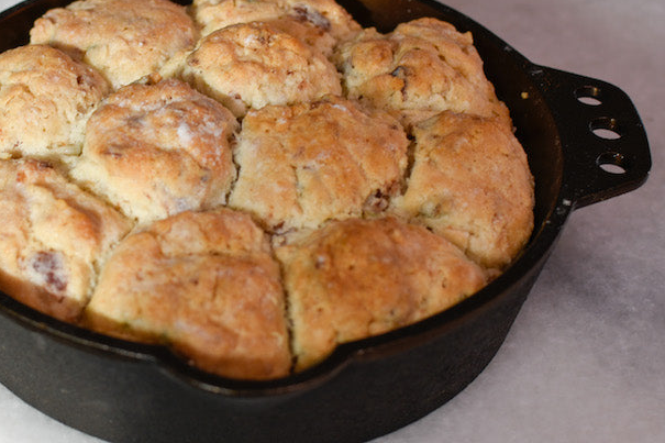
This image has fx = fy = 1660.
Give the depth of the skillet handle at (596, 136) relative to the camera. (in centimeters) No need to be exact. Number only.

67

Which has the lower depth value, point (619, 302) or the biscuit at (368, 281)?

biscuit at (368, 281)

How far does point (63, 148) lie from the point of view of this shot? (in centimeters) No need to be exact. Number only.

68

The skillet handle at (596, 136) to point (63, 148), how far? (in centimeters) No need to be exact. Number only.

21

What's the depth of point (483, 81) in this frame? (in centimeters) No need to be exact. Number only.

71

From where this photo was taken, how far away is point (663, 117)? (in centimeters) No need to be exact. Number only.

81

